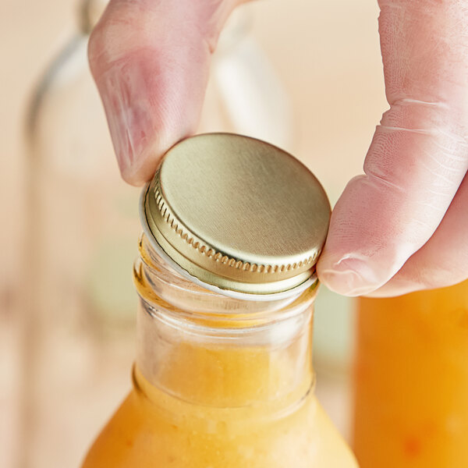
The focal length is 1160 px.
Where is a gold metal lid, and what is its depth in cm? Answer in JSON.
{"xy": [236, 214], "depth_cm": 24.9}
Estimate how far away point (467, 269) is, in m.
0.288
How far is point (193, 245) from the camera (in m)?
0.240
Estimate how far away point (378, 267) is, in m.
0.262
